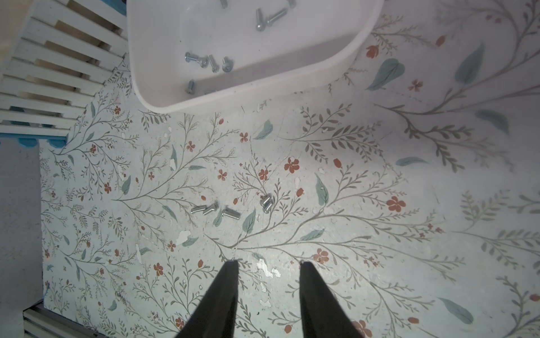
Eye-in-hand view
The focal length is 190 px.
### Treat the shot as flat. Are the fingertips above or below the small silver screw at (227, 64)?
below

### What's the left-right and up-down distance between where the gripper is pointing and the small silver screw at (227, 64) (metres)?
left: 0.051 m and up: 0.088 m

